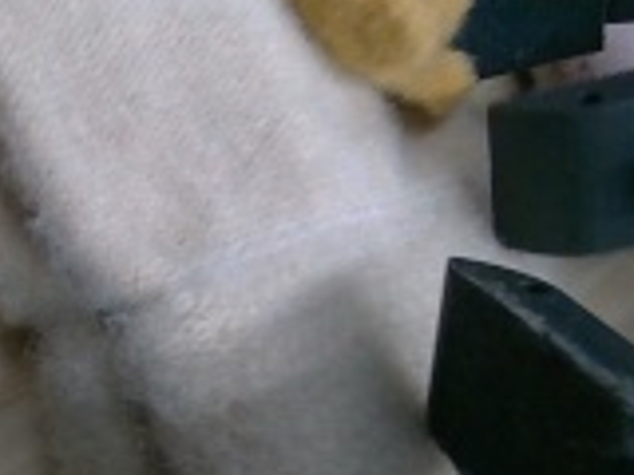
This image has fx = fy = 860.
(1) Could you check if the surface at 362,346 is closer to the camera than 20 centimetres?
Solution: Yes
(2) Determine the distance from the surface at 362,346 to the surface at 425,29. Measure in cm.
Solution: 4.5 centimetres or so.
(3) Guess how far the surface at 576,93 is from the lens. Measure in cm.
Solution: Estimated at 12.2 centimetres.
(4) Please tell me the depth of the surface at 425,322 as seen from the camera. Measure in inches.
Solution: About 5.0 inches from the camera.
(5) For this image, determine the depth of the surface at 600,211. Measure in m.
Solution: 0.122 metres or so.
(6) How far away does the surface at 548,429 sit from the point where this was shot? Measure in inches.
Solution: Close to 3.3 inches.
